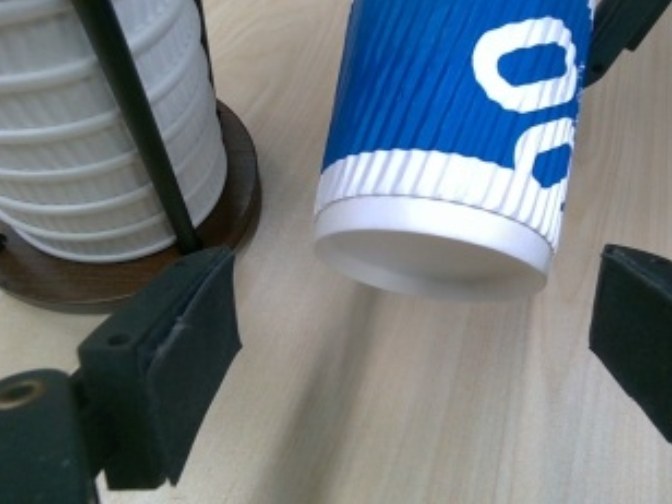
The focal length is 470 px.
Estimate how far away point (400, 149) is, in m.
0.094
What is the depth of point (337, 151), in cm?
10.4
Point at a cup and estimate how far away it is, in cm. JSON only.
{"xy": [444, 184], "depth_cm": 9.1}
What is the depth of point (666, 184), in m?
0.240
